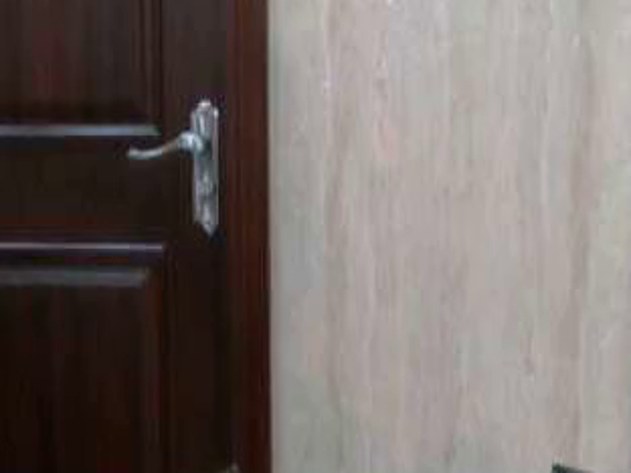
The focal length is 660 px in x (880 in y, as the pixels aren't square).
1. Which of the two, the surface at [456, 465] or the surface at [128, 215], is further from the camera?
The surface at [128, 215].
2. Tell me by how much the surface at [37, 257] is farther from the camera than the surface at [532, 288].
Roughly 8in.
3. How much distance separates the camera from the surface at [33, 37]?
Roughly 42in.
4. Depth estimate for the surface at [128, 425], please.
Roughly 42in.
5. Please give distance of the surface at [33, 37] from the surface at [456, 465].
Roughly 32in.
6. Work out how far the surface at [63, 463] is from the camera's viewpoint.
Roughly 43in.
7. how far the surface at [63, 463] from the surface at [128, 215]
Roughly 13in.
